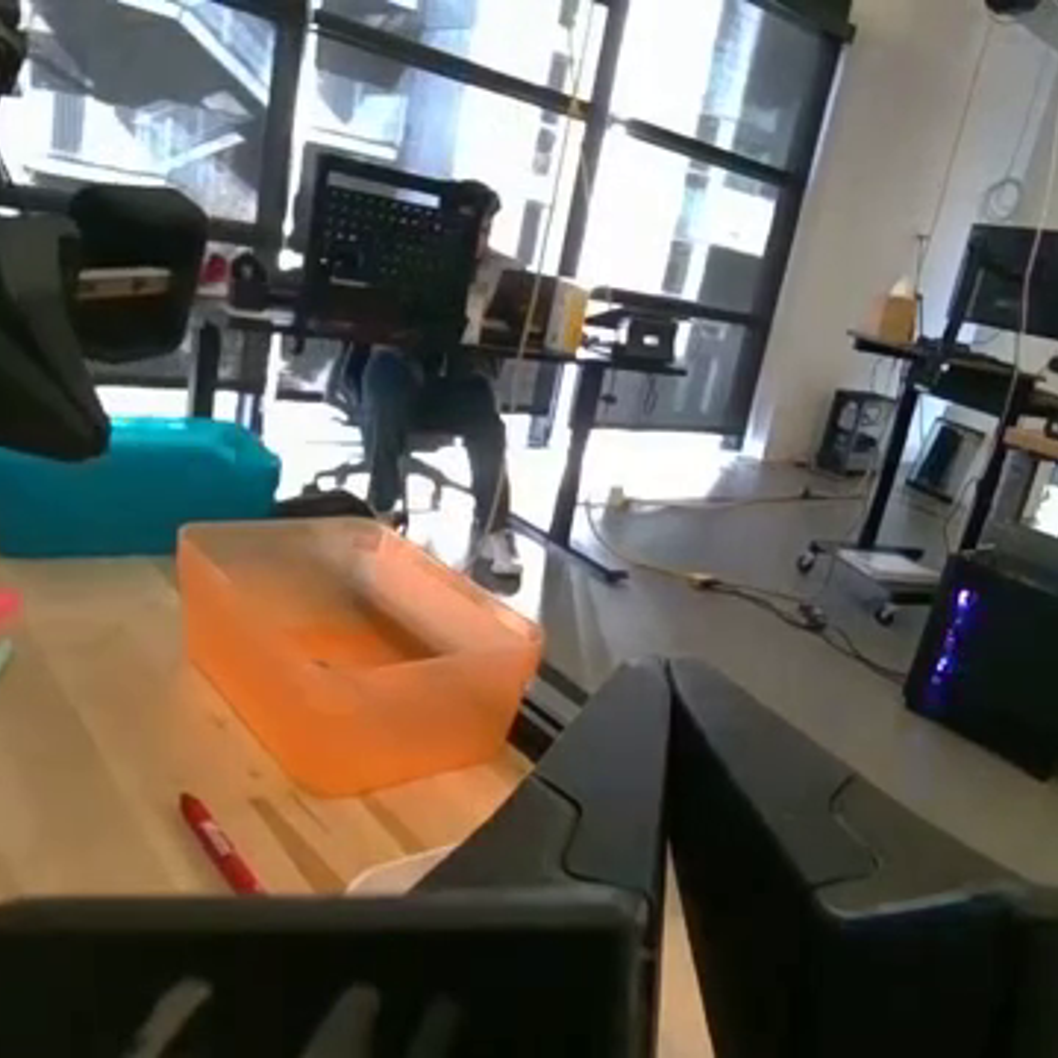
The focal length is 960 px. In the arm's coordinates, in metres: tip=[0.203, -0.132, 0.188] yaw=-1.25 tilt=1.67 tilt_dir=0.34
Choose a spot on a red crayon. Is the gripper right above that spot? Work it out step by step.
Red crayon: pixel (218, 841)
Where the gripper would land: below the picture
Error right in the picture ≈ -0.118 m
Error up in the picture ≈ 0.231 m
Picture right, in the arm's axes = (cos(yaw), sin(yaw)) = (cos(-1.25), sin(-1.25)) = (0.315, -0.949)
Picture up, in the arm's axes = (-sin(yaw), cos(yaw)) = (0.949, 0.315)
Move = error right × picture right + error up × picture up = -0.118 × (0.315, -0.949) + 0.231 × (0.949, 0.315) = (0.182, 0.185) m
Target = tip + move = (0.203, -0.132) + (0.182, 0.185) = (0.385, 0.053) m
Distance to move = √(0.182² + 0.185²) = 0.260 m
Lined up (within 0.02 m)? 0.260 ≥ 0.02, so no
